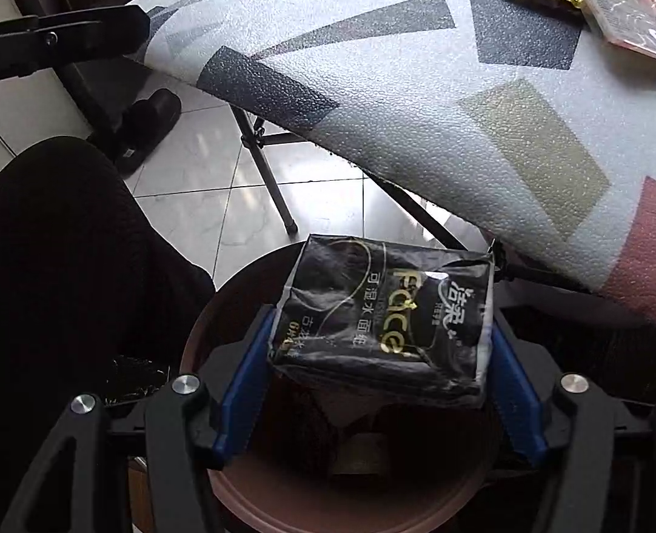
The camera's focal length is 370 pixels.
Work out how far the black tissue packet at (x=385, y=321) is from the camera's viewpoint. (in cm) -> I'd say 10.7cm.
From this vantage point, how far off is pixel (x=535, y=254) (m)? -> Roughly 0.139m.
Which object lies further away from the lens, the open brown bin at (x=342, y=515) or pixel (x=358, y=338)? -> The farther one is the open brown bin at (x=342, y=515).
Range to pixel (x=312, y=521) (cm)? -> Depth: 24.8cm.
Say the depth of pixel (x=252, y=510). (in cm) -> It's about 23.7cm away.
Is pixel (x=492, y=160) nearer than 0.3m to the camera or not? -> yes
